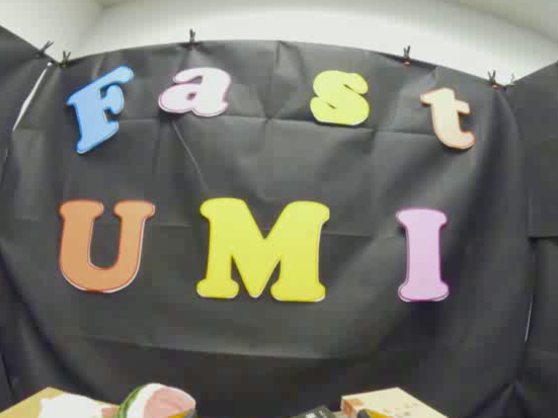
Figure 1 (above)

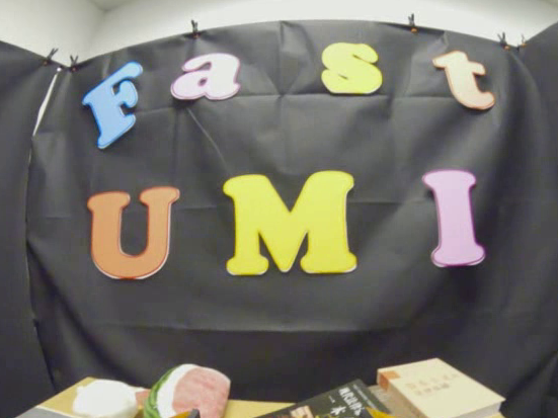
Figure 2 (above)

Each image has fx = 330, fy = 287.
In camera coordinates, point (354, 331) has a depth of 78.6 cm.
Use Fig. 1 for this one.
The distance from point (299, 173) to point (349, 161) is 16.2 cm.
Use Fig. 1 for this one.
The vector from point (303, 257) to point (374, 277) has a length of 21.0 cm.
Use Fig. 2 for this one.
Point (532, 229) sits 79.1 cm from the camera.
